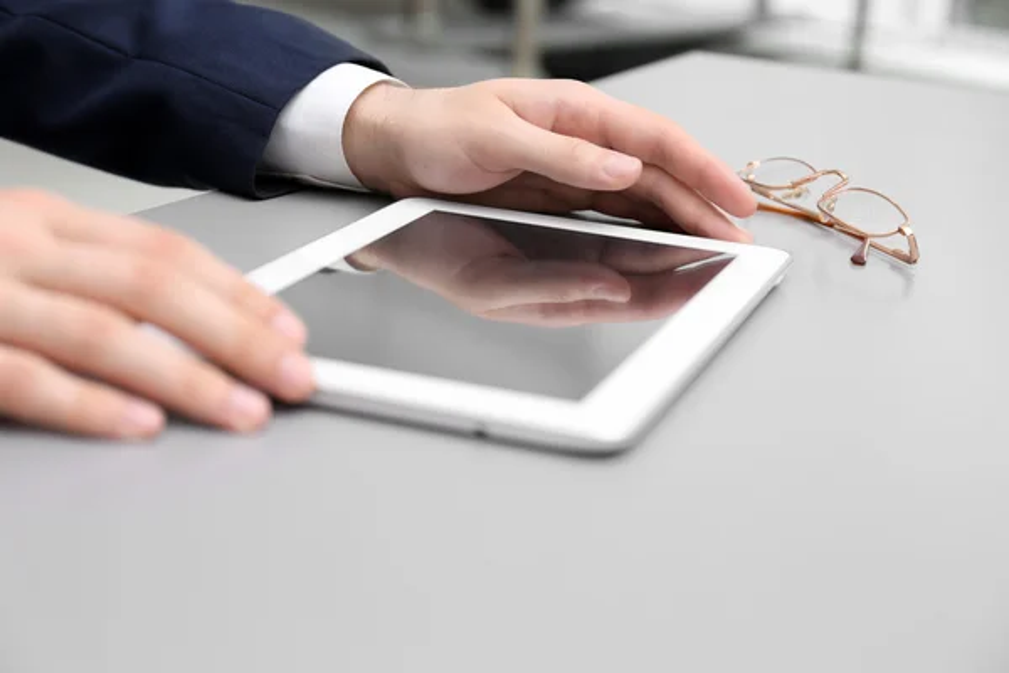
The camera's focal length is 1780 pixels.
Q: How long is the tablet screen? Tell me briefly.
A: Best guess, 0.181 m.
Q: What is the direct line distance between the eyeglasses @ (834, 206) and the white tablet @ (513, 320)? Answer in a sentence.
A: My estimate is 0.262 m.
